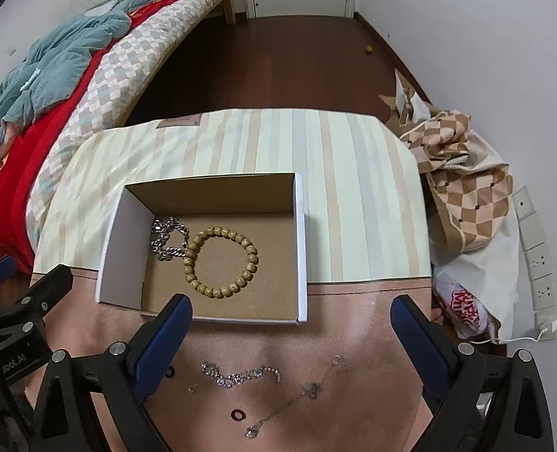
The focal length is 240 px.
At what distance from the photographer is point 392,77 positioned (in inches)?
42.16

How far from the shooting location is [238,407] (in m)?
0.18

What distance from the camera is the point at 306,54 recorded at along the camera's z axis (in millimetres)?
1176

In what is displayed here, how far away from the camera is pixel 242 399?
0.19m

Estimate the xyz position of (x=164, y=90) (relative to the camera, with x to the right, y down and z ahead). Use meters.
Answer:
(-0.648, -0.756, 1.107)

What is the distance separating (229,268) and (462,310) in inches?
21.98

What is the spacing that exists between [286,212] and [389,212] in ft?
0.38

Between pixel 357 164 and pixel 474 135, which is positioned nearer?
pixel 357 164

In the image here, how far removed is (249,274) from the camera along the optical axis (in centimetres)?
23.3

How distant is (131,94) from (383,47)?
1534 millimetres

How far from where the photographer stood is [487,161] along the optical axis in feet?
1.47

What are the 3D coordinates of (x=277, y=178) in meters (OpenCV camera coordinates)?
(-0.001, -0.041, 0.206)

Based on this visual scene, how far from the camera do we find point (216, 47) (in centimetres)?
129.5

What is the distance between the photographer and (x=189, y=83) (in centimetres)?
111.2

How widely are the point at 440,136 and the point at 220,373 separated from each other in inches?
25.19

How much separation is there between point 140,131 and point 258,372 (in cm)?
38.7

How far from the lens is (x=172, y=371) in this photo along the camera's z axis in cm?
20.1

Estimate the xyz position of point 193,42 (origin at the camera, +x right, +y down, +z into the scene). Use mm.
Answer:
(-666, -1379, 1373)

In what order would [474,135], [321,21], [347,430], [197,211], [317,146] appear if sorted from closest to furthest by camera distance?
[347,430], [197,211], [317,146], [474,135], [321,21]

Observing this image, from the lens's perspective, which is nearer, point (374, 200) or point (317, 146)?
point (374, 200)

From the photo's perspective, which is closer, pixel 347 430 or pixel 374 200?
pixel 347 430

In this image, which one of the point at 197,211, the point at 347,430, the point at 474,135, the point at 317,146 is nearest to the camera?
the point at 347,430

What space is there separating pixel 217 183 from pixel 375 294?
0.18m
